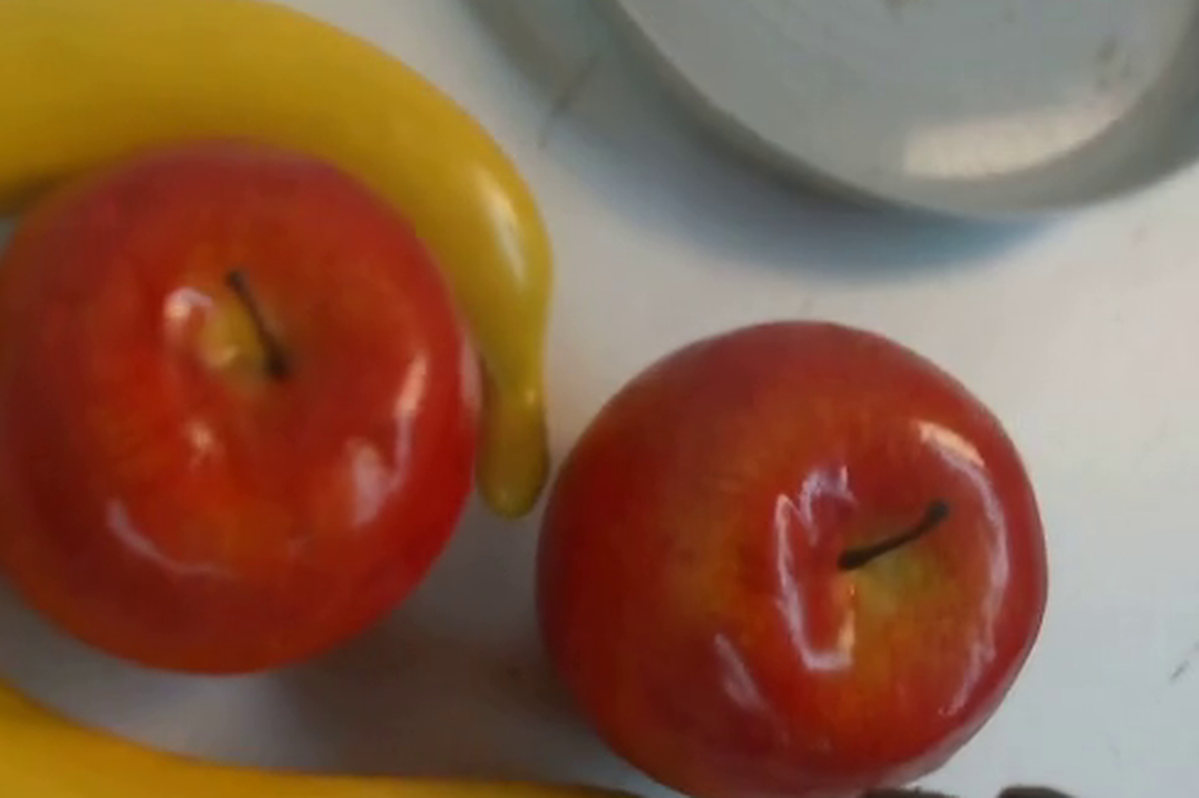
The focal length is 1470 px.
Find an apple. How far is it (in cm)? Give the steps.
Pixel: (794, 559)
Edges: (548, 648), (1031, 487)
Size in pixels = √((1031 - 548)² + (648 - 487)²) = 509 px
Actual size ≈ 7.7 cm
Distance from the camera = focal length · actual size / size in pixels = 1470 · 7.7 / 509 = 22.2 cm
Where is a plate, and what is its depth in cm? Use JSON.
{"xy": [957, 99], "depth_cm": 31.0}
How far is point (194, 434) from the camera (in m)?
0.199
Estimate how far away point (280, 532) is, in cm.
20.2
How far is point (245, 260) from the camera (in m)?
0.206
